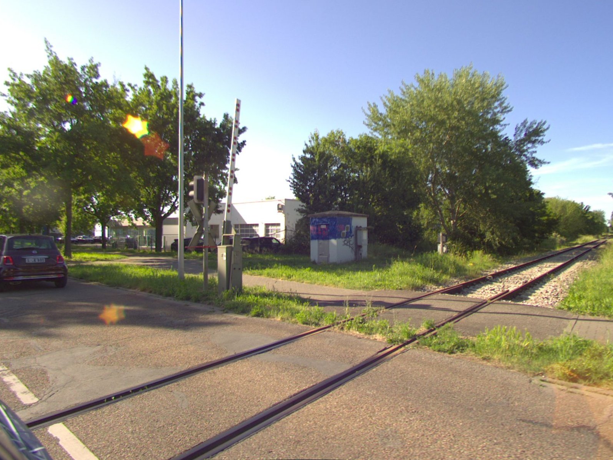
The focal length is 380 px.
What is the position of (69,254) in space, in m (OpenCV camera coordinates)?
(-6.24, 0.62, 10.12)

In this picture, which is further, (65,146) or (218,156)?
(218,156)

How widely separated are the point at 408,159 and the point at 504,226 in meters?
11.0

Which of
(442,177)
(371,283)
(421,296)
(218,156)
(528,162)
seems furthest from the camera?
(528,162)

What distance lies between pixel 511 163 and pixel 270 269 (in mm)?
29912

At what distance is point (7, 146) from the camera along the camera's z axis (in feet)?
60.3

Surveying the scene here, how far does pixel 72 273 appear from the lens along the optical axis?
9.88 metres

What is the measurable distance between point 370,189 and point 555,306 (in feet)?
65.5

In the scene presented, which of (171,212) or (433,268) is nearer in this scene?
(433,268)

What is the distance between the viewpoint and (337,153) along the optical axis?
92.2 ft

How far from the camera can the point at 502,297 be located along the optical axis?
10.0 meters

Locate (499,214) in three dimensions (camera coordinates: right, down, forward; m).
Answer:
(17.39, -1.32, 34.37)

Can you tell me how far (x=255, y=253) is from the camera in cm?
2791

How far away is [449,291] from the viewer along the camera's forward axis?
11.3 metres

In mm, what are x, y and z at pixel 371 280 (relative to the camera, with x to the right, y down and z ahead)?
(1938, 1482, 11441)

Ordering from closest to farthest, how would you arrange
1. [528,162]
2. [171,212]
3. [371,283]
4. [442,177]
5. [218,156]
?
[371,283]
[218,156]
[171,212]
[442,177]
[528,162]

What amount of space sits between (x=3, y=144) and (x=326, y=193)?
57.6 ft

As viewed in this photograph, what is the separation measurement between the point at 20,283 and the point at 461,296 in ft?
36.2

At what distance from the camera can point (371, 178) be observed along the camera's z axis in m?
26.0

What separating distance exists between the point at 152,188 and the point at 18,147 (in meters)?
10.5

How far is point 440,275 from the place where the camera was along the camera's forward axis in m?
13.4

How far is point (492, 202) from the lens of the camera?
108ft

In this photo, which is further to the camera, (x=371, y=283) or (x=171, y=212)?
(x=171, y=212)
